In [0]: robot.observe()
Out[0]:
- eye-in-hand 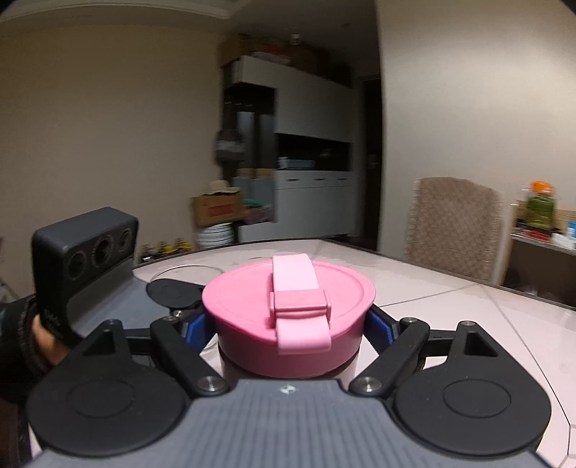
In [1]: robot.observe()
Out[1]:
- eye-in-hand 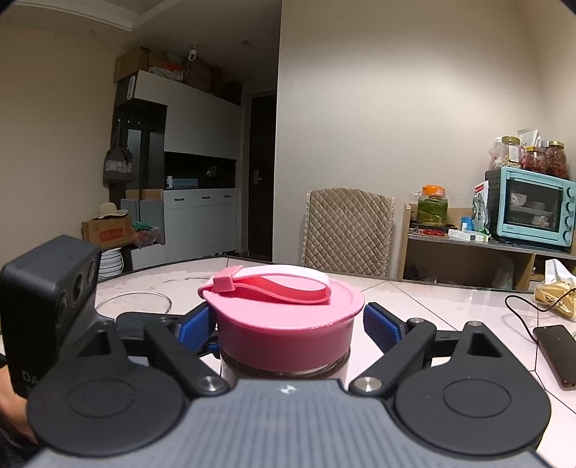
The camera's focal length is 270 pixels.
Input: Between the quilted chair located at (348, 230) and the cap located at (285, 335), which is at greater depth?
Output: I think the quilted chair.
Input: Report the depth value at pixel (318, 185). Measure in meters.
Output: I'd estimate 1.410 metres.
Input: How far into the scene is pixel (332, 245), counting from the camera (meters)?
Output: Pixel (332, 245) sits about 1.252 metres away.
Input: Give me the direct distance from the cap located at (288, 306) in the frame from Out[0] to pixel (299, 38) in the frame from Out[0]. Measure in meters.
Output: Approximately 2.660 metres.
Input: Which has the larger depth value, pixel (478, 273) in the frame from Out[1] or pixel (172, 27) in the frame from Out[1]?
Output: The farther one is pixel (172, 27) in the frame from Out[1].
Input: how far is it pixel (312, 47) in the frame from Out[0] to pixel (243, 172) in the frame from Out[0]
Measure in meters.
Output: That's roughly 1.579 metres.
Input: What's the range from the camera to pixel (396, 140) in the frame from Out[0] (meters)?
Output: Close to 1.276 metres.
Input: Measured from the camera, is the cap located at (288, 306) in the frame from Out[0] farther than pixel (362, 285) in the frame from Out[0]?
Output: No.
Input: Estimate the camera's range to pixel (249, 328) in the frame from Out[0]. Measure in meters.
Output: I'd estimate 0.107 metres.
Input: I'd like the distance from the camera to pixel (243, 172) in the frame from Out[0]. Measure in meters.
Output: 2.610 metres.
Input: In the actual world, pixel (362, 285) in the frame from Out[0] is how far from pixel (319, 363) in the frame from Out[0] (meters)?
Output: Straight line: 0.050 metres.
